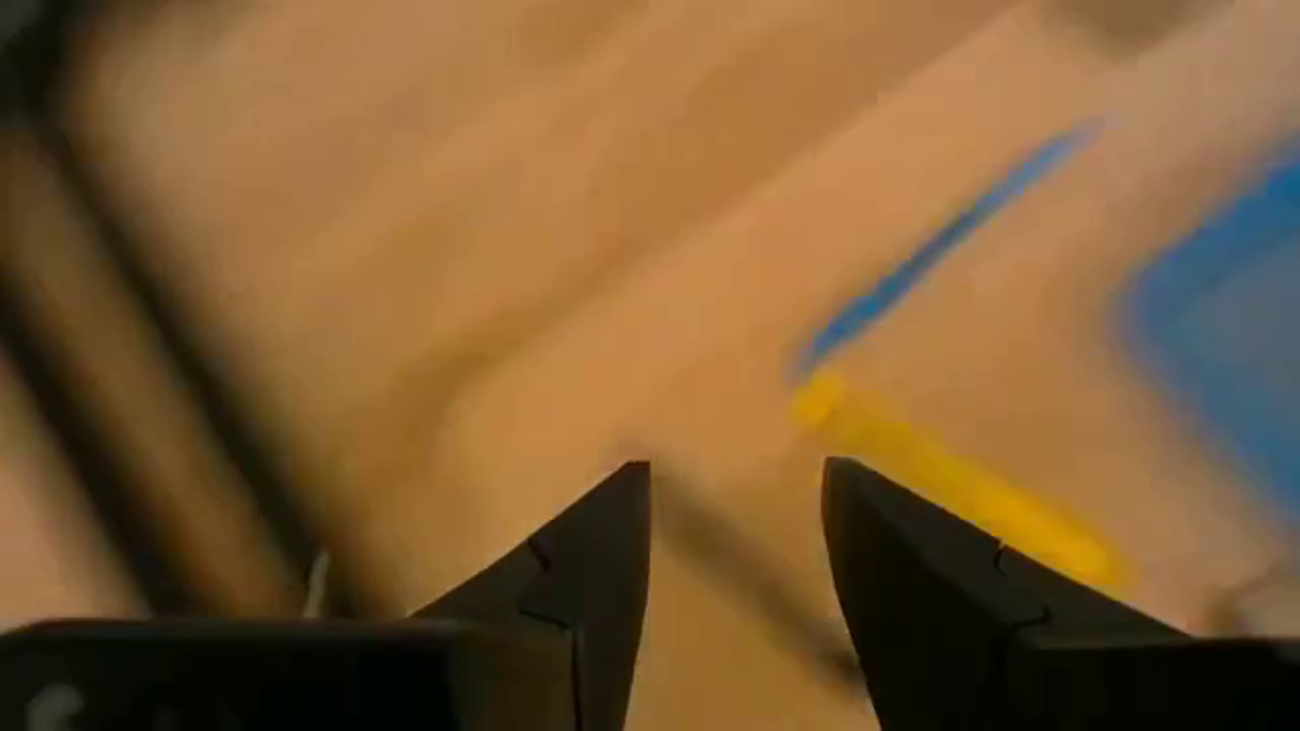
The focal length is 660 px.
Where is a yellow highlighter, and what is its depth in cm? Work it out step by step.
Pixel: (955, 484)
Opposite edges: (801, 390), (1118, 580)
Size in the image = sqrt((1118 - 801)**2 + (580 - 390)**2) = 370 px
True size ~ 13.8 cm
Distance from the camera = focal length * true size / size in the image = 660 * 13.8 / 370 = 24.6 cm
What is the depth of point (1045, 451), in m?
0.25
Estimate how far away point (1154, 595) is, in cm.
24.3
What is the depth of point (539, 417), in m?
0.26
